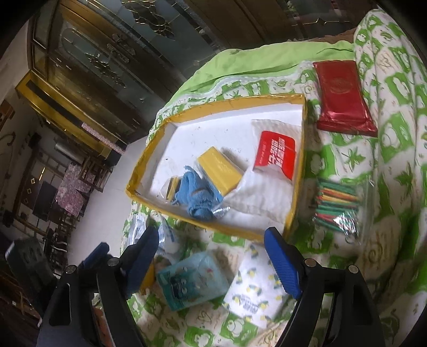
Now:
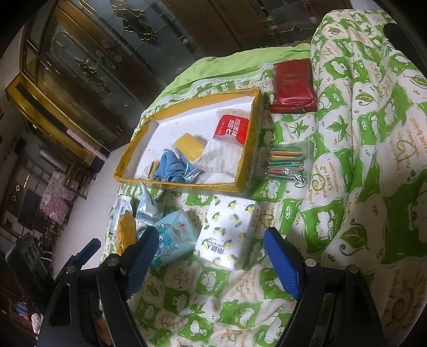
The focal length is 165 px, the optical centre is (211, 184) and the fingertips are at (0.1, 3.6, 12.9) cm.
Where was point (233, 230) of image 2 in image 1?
[271, 291]
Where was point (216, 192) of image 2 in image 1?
[254, 242]
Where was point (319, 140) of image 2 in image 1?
[384, 194]
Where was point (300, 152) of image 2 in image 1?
[356, 197]
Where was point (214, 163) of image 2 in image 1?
[251, 201]
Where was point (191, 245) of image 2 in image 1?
[219, 294]
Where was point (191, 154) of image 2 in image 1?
[220, 182]
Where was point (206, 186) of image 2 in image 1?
[243, 233]
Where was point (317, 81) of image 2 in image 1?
[377, 99]
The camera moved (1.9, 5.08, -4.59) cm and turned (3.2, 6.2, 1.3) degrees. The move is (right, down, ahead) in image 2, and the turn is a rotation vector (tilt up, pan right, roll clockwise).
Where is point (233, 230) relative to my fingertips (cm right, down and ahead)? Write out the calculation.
In image 1: (271, 291)
Lens distortion: too large to triangulate
Depth ≈ 15.7 cm
Right of the camera ≈ 2.2 cm
Down from the camera ≈ 4.5 cm
From the fingertips = (right, down, depth) - fingertips = (2.2, 4.5, 15.7) - (0.1, 3.6, 12.9) = (2.1, 0.9, 2.8) cm
Between the fingers? no
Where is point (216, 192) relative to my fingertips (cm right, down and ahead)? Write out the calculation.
In image 1: (254, 242)
Lens distortion: small
Without the rotation = (254, 242) rotated by (-3.2, -6.2, -1.3) degrees = (237, 250)
Shift in y = 250 - 192 = 58 px
Pixels from centre = 250 - 184 = 66 px
Depth = (focal length * move down - pixels from centre * move ahead) / shift = (165 * 5.08 - 66 * (-4.59)) / 58 = (838.2 - (-302.94)) / 58 = 1141.14 / 58 = 19.7 cm
Right of the camera = (x - centre x) * depth / focal length = (216 - 211) * 19.7 / 165 = 0.6 cm
Down from the camera = (y - centre y) * depth / focal length = (192 - 184) * 19.7 / 165 = 1.0 cm
From the fingertips = (right, down, depth) - fingertips = (0.6, 1.0, 19.7) - (0.1, 3.6, 12.9) = (0.5, -2.6, 6.8) cm
Between the fingers? no
